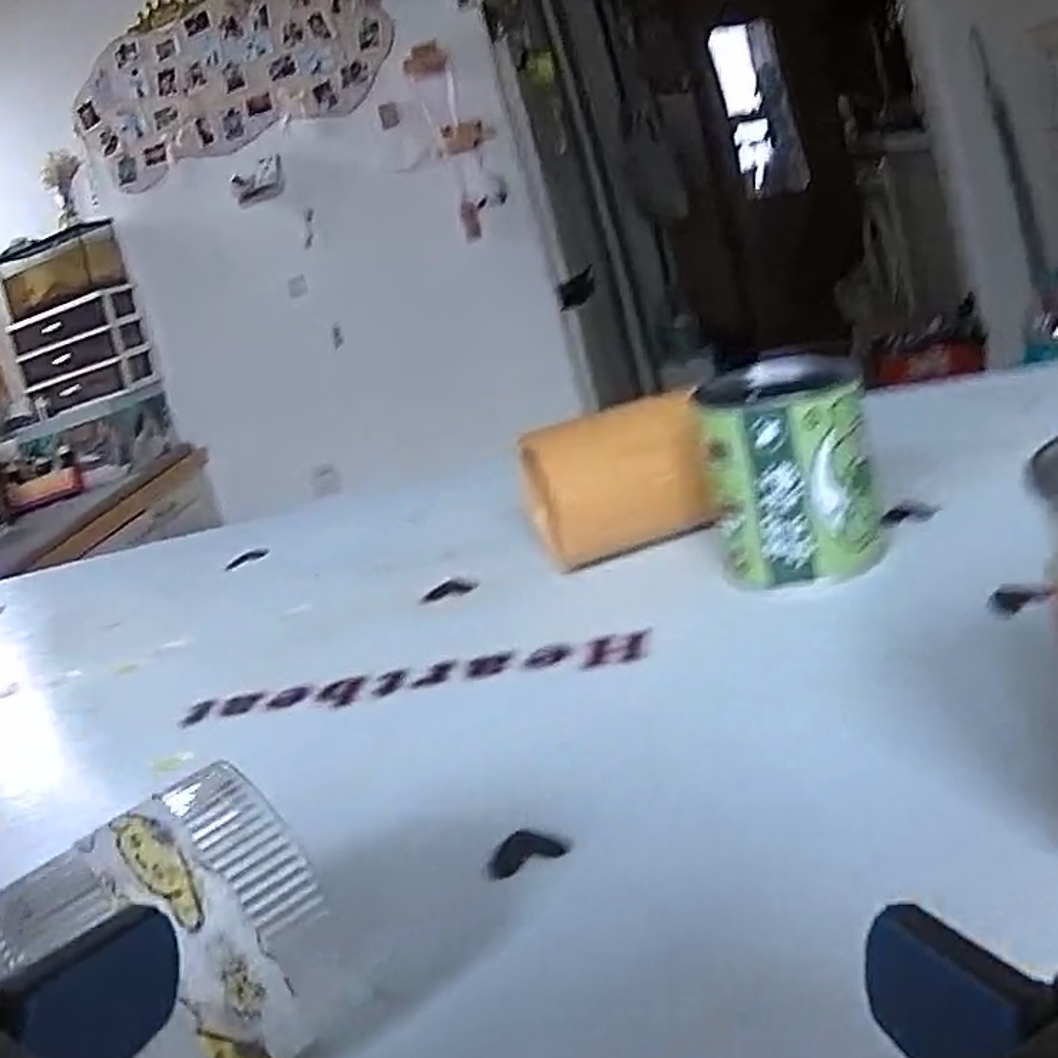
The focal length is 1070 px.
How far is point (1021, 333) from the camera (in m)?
2.398
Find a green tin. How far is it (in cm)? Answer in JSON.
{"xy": [782, 427], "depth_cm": 42.6}
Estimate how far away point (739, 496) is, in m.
0.449
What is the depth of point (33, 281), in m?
2.647
